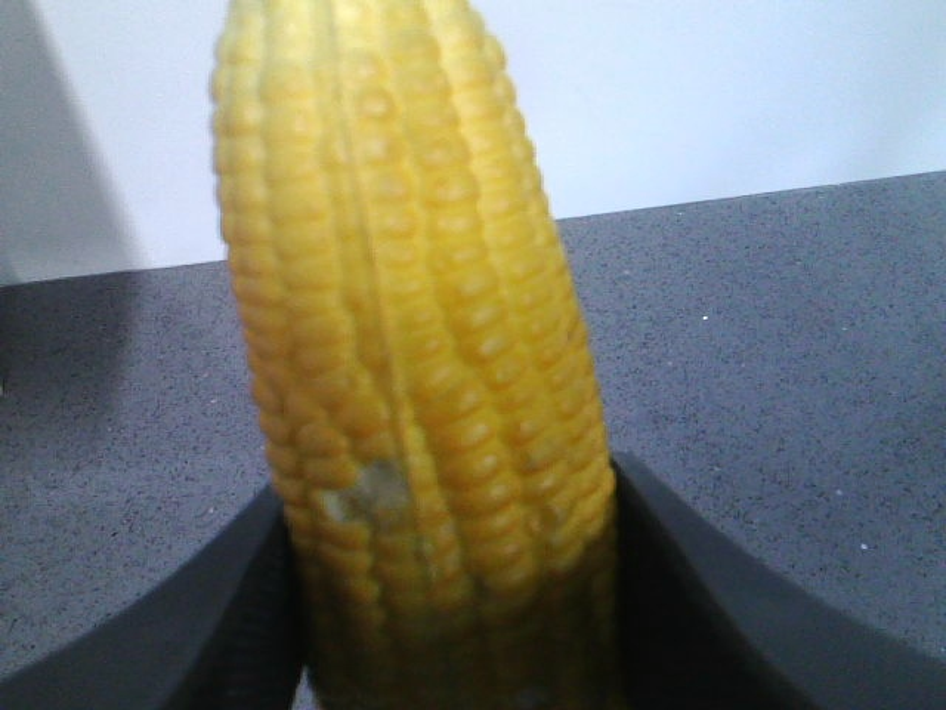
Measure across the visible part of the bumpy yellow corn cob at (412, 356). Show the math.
Physical span ≈ 4.4 cm
Edges: (254, 389), (584, 322)
Span in pixels = √((584 − 254)² + (389 − 322)²) = 337 px
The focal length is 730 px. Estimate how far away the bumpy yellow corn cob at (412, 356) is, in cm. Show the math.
Distance from the camera = focal length × physical span / span in pixels = 730 × 4.4 / 337 = 9.5 cm
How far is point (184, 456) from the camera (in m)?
0.498
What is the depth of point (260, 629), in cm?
8.8
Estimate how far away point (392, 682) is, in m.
0.096
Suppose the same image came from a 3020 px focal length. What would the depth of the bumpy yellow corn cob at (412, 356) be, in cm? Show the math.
Distance from the camera = focal length × physical span / span in pixels = 3020 × 4.4 / 337 = 39.4 cm
